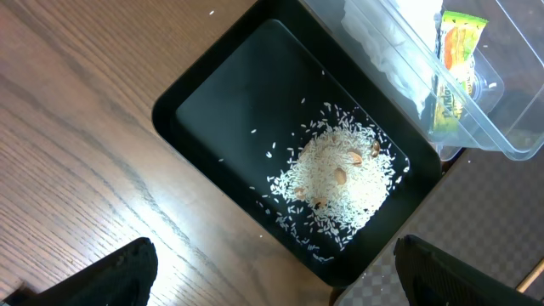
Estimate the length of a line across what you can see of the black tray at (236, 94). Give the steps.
Actual size ≈ 28.1 cm
Opposite edges: (210, 49), (393, 232)
Size in the image = √((393 - 210)² + (232 - 49)²) = 259 px
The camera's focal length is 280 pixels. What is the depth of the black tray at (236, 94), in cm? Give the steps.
Distance = focal length · actual size / size in the image = 280 · 28.1 / 259 = 30.4 cm
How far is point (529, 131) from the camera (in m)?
0.266
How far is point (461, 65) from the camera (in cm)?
32.7
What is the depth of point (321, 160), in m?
0.320
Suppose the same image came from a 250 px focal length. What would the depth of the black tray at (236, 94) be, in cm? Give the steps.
Distance = focal length · actual size / size in the image = 250 · 28.1 / 259 = 27.1 cm
